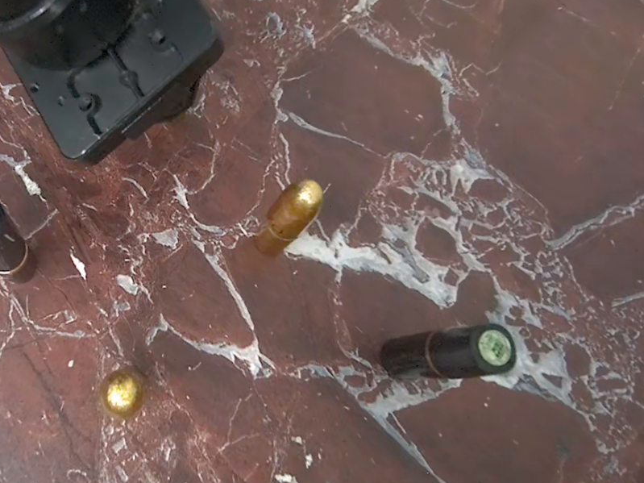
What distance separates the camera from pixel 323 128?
33.2 cm

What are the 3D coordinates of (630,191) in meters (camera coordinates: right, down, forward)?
(0.168, -0.029, 0.383)

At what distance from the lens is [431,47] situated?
0.369 m

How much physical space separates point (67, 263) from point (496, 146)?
0.845 ft

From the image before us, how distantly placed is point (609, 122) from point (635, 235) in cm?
6.5

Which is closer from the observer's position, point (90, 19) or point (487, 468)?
point (90, 19)

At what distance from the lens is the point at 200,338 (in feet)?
0.916

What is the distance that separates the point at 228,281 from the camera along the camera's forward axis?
29.2 cm

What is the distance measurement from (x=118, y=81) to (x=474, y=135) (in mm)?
242

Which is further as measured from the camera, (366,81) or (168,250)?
(366,81)

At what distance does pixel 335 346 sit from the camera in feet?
0.992

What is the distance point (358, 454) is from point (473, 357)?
8.8cm

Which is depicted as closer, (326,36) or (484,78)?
(326,36)

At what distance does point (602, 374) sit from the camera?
34.6 centimetres

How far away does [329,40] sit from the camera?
0.349 metres

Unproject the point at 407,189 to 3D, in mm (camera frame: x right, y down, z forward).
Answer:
(44, -28, 339)

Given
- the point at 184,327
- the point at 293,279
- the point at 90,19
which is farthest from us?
the point at 293,279

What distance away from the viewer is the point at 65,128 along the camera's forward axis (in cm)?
17.2

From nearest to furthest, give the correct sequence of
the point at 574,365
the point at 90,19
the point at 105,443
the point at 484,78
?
1. the point at 90,19
2. the point at 105,443
3. the point at 574,365
4. the point at 484,78

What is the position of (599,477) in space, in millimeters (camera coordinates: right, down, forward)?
(129, 109, 331)

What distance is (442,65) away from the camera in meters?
0.368

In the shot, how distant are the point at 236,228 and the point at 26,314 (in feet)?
0.396

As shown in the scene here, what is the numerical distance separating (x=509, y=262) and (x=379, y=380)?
10.0 centimetres
